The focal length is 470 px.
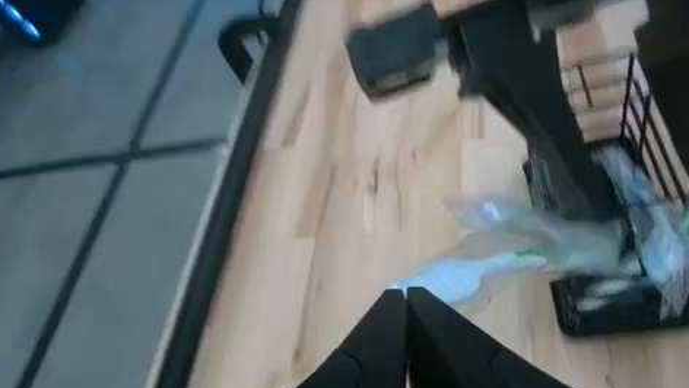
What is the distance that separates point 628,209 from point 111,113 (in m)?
2.67

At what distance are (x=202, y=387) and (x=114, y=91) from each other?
101.98 inches

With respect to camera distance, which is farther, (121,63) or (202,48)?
(121,63)

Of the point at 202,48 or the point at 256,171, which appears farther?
the point at 202,48

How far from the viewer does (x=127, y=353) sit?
1575 mm

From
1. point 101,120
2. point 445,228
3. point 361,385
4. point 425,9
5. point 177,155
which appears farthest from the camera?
point 101,120

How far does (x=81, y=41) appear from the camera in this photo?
3.15m

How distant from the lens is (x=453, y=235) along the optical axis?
0.39m

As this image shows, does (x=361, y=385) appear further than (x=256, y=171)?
No

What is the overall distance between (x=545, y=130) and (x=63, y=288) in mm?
2114

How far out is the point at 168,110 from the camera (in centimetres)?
231.6

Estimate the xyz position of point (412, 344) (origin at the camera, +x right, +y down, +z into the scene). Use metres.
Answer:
(0.013, 0.028, 0.087)

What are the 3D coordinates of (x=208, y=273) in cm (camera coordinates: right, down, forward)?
(-12.8, 7.5, 44.6)

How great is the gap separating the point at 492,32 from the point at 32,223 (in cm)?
253.6

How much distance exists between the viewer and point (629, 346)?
0.954 ft

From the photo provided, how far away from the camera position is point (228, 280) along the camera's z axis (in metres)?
0.45

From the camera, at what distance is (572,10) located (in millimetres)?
177

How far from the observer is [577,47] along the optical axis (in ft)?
1.46

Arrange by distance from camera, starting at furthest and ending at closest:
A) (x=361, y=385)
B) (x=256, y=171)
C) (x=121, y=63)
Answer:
(x=121, y=63), (x=256, y=171), (x=361, y=385)

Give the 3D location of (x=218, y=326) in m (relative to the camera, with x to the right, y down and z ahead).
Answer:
(-0.113, 0.119, 0.423)

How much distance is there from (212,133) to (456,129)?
1773 mm

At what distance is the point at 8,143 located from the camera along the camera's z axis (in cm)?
273.4

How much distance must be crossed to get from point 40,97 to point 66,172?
88.0 centimetres
